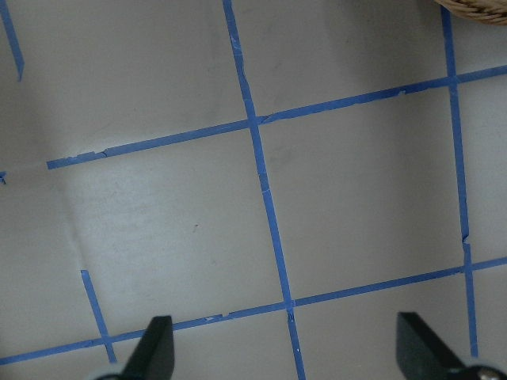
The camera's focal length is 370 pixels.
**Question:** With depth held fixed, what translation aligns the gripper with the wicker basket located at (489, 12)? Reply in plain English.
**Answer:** For the TCP to aim directly at the wicker basket, the required in-plane correction is 205 millimetres to the right and 202 millimetres up.

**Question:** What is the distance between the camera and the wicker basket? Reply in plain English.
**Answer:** The wicker basket appears at a camera distance of 339 millimetres.

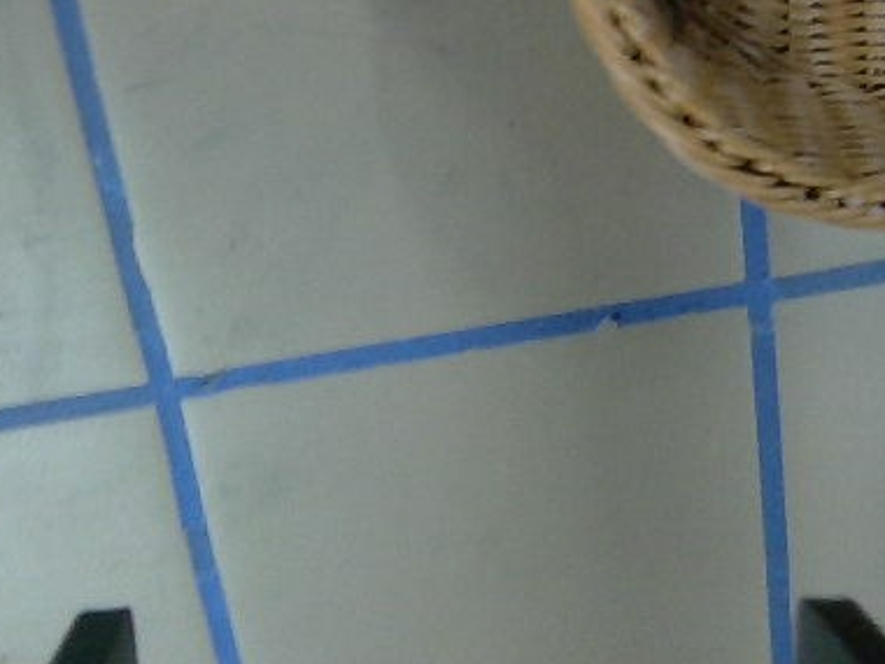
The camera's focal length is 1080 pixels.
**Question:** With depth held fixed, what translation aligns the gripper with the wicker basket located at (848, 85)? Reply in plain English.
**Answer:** For the TCP to aim directly at the wicker basket, the required in-plane correction is 156 millimetres to the right and 87 millimetres up.

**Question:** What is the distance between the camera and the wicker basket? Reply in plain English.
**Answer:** The wicker basket appears at a camera distance of 390 millimetres.

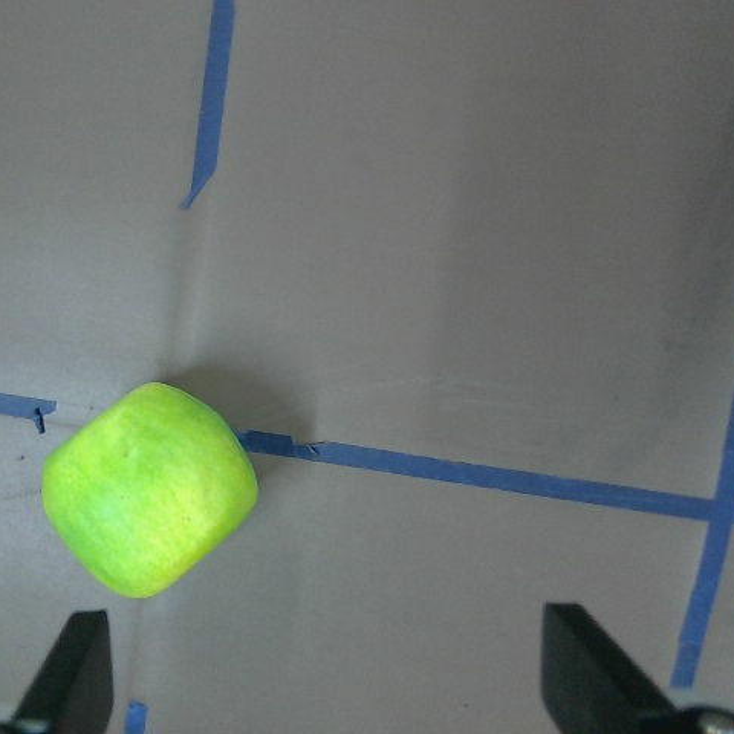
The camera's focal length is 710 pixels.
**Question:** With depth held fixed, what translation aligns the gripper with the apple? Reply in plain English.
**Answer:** For the TCP to aim directly at the apple, the required in-plane correction is 56 millimetres to the left and 2 millimetres up.

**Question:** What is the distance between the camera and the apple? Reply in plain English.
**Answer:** The apple appears at a camera distance of 260 millimetres.

